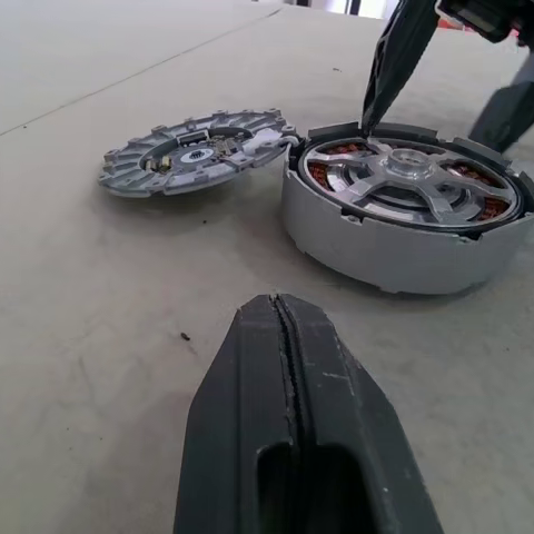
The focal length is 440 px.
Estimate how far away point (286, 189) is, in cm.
17.4
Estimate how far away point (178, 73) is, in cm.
33.4
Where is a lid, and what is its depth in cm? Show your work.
Position in the image: (195, 155)
Opposite edges: (99, 178), (293, 129)
Apparent size = √((293 − 99)² + (178 − 129)²) = 200 px
Physical size ≈ 9.2 cm
Distance from the camera = focal length × physical size ÷ apparent size = 440 × 9.2 ÷ 200 = 20.2 cm
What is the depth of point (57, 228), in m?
0.18
